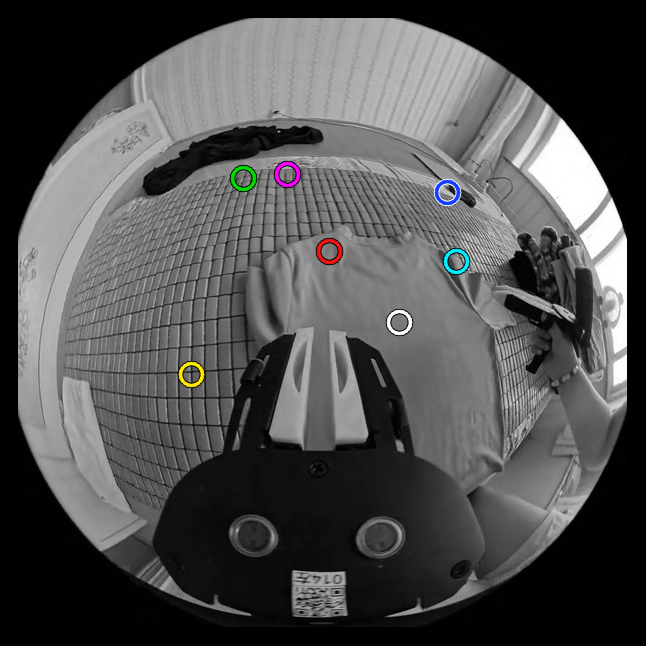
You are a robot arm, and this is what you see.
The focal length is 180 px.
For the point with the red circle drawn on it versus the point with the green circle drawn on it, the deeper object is the point with the green circle drawn on it.
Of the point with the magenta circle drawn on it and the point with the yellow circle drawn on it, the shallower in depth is the point with the yellow circle drawn on it.
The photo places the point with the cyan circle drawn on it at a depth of 357mm.
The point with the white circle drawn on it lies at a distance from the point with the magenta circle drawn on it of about 512mm.
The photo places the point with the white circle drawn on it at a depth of 300mm.
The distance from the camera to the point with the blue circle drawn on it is 525mm.
